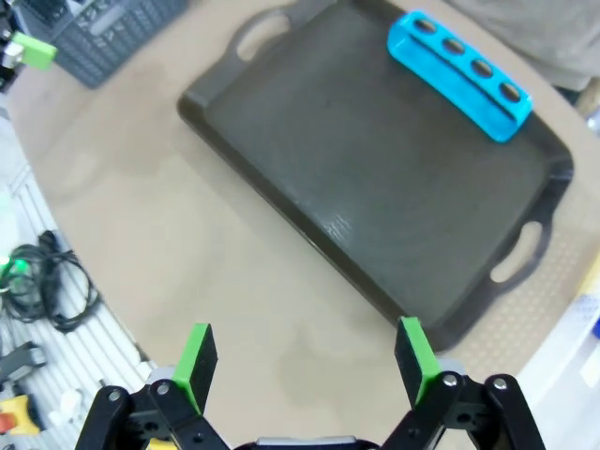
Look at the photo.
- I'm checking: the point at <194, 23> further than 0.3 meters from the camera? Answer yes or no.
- Yes.
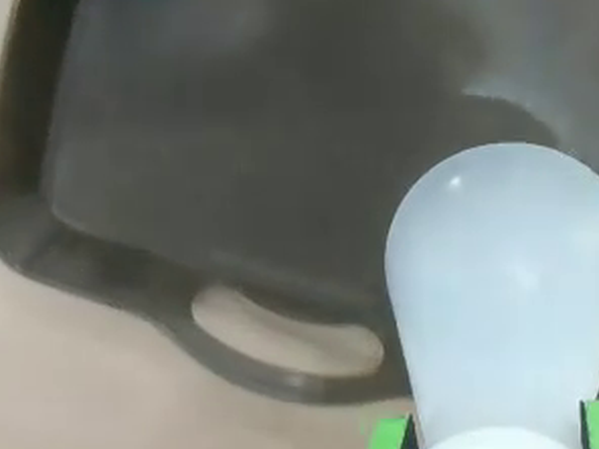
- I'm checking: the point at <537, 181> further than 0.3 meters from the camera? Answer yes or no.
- No.
